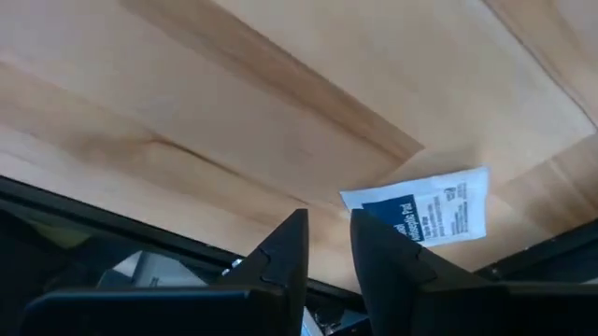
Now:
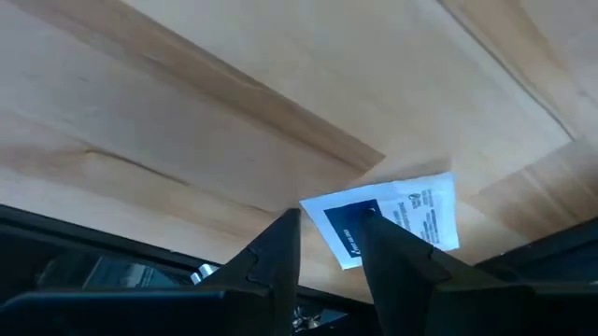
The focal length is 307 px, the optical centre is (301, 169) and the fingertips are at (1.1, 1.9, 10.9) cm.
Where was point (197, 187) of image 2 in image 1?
[247, 177]
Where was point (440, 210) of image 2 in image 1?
[472, 202]
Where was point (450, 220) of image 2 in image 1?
[480, 212]
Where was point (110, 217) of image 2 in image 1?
[167, 209]
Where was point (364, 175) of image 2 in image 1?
[403, 166]
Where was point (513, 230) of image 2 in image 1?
[538, 223]
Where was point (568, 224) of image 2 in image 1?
[591, 217]
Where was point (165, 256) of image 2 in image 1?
[202, 251]
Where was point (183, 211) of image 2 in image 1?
[229, 202]
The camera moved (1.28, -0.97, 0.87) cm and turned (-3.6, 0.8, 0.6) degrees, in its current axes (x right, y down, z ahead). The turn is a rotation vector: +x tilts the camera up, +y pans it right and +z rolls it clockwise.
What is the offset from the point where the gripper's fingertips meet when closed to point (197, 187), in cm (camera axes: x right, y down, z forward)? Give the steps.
In image 1: (247, 177)
Lens distortion: small
Without the rotation = (247, 177) rotated by (3.6, -0.8, -0.6) degrees = (243, 158)
Disparity in x = 243 − 197 = 46 px
Pixels from centre = 243 − 301 = -58 px
Depth = (focal length × move right − pixels from centre × move ahead) ÷ disparity = (307 × 1.28 − (-58) × 0.87) ÷ 46 = (392.96 − (-50.46)) ÷ 46 = 443.42 ÷ 46 = 9.6 cm
Right of the camera = (x − centre x) × depth ÷ focal length = (197 − 301) × 9.6 ÷ 307 = -3.3 cm
Down from the camera = (y − centre y) × depth ÷ focal length = (187 − 169) × 9.6 ÷ 307 = 0.6 cm
Offset = (right, down, depth) − fingertips = (-3.3, 0.6, 9.6) − (1.1, 1.9, 10.9) = (-4.4, -1.3, -1.3) cm
Between the fingers? maybe
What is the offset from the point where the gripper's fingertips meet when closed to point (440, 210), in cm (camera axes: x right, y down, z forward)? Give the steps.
In image 1: (472, 202)
Lens distortion: small
Without the rotation = (472, 202) rotated by (3.6, -0.8, -0.6) degrees = (466, 181)
Disparity in y = 181 − 210 = -29 px
Pixels from centre = 181 − 169 = 12 px
Depth = (focal length × move down − pixels from centre × move ahead) ÷ disparity = (307 × (-0.97) − 12 × 0.87) ÷ (-29) = (-297.79 − 10.44) ÷ (-29) = -308.23 ÷ (-29) = 10.6 cm
Right of the camera = (x − centre x) × depth ÷ focal length = (440 − 301) × 10.6 ÷ 307 = 4.8 cm
Down from the camera = (y − centre y) × depth ÷ focal length = (210 − 169) × 10.6 ÷ 307 = 1.4 cm
Offset = (right, down, depth) − fingertips = (4.8, 1.4, 10.6) − (1.1, 1.9, 10.9) = (3.7, -0.5, -0.3) cm
Between the fingers? maybe
